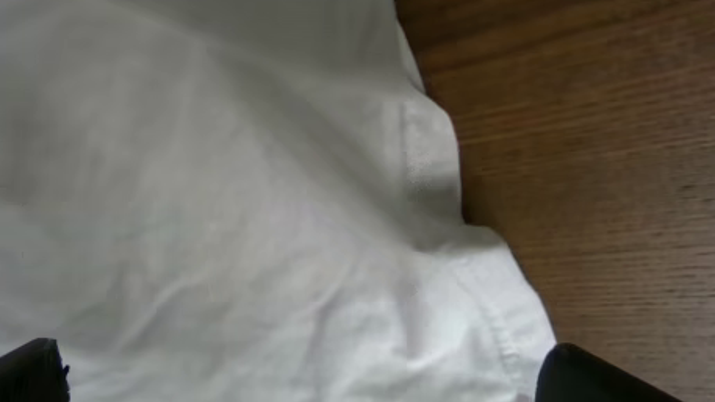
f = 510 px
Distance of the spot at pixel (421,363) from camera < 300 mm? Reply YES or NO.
YES.
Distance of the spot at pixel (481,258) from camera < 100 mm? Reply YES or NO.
NO.
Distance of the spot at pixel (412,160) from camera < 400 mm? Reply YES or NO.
YES.
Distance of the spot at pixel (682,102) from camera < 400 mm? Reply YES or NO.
YES.
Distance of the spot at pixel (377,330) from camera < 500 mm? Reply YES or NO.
YES.
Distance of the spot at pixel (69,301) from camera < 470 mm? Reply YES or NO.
YES.
